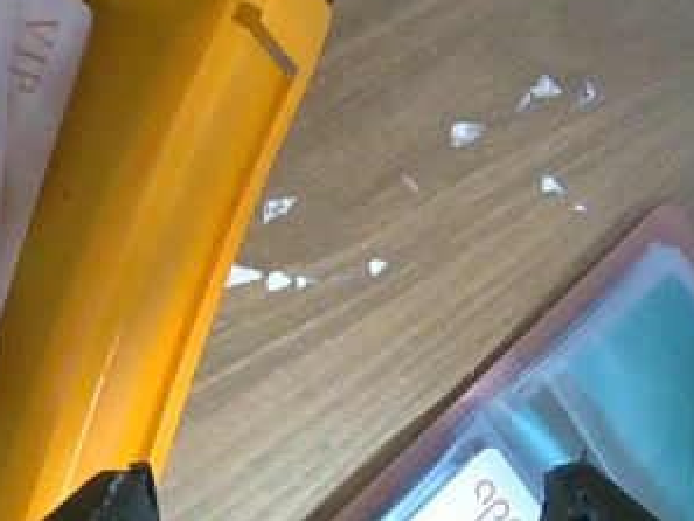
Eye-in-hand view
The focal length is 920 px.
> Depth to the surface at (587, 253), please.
About 22.9cm.
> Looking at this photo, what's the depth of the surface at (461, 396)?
About 21.5cm.
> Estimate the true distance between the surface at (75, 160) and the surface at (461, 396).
About 10.1cm.
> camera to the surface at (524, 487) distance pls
About 20.8cm.
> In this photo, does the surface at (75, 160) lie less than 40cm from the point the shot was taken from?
Yes.
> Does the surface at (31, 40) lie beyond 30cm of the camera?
No.
